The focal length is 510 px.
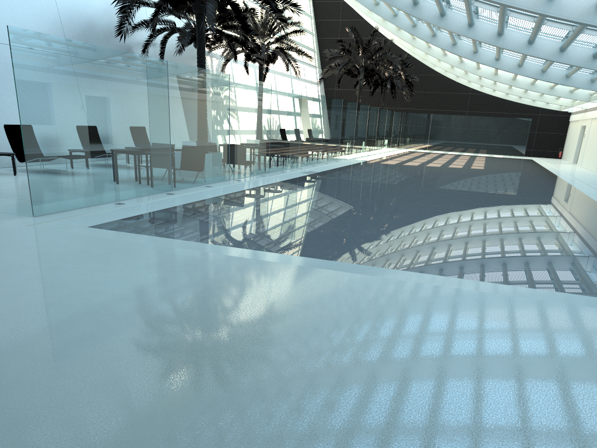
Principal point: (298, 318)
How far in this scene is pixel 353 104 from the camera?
25.0m

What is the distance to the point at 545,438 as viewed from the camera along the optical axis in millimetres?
2905

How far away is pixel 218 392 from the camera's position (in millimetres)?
3207

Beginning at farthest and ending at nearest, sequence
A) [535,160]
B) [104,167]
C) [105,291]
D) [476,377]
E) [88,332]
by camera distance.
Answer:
[535,160], [104,167], [105,291], [88,332], [476,377]

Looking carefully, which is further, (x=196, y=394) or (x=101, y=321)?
(x=101, y=321)

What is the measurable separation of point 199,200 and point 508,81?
22835 mm

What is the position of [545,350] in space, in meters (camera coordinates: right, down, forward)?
(1.99, 0.26, 4.09)

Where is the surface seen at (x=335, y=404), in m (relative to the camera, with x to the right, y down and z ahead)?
(0.23, 0.53, 3.14)

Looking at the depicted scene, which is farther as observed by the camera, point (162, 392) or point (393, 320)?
point (393, 320)

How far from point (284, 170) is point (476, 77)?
69.7ft

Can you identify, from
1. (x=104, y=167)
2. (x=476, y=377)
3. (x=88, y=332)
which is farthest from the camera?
(x=104, y=167)

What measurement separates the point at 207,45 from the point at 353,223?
48.3 ft

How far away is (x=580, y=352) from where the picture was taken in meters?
4.10

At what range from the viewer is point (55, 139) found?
320 inches

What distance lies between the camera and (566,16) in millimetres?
10330

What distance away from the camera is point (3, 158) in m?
14.0

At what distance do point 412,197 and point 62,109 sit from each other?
27.1 ft

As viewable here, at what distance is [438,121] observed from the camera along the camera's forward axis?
127ft

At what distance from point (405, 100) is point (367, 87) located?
3.28m

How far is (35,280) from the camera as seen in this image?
16.7 feet

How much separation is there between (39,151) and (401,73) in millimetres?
27475

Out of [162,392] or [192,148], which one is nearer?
[162,392]

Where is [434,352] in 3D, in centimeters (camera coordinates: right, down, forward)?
(105, 26, 394)
